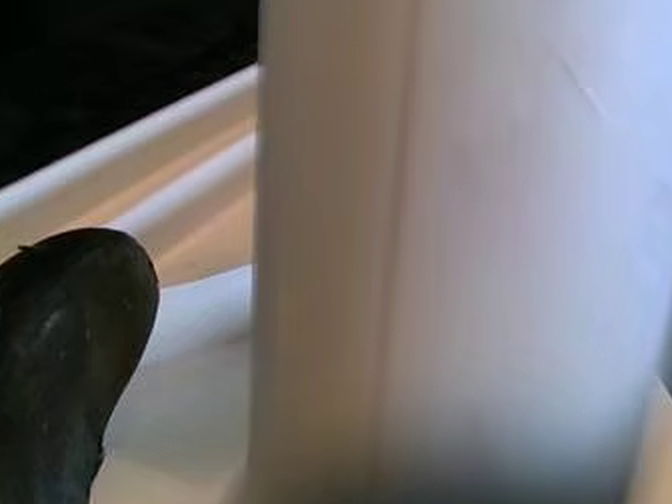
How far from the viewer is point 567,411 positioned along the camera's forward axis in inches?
2.95

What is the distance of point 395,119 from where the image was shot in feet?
0.216

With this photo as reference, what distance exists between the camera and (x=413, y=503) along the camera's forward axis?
7.6cm

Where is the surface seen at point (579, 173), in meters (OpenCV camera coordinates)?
(0.020, -0.007, 0.067)

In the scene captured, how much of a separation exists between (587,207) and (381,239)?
0.018 meters

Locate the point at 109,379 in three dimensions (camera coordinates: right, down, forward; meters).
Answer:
(-0.024, 0.013, 0.085)

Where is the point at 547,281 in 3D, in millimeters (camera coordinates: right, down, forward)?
(18, 2, 71)

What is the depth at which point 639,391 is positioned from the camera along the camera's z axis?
3.13 inches

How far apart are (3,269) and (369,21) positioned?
0.149 feet

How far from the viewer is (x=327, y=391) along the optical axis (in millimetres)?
76

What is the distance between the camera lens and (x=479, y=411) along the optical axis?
73 millimetres

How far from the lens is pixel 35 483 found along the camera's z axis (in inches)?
2.77

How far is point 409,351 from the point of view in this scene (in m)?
0.072

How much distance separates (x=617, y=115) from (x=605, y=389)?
0.026 meters

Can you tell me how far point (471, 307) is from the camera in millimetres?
70

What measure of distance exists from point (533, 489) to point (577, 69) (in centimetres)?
3.8
